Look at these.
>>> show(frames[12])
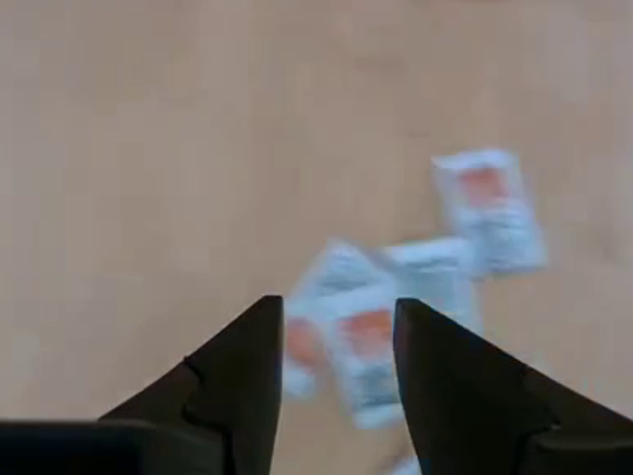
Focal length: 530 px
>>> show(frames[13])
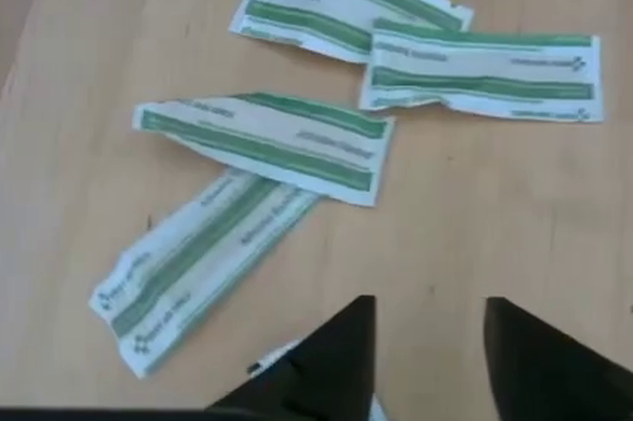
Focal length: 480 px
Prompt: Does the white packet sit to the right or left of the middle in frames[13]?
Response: right

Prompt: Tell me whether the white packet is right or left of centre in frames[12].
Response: right

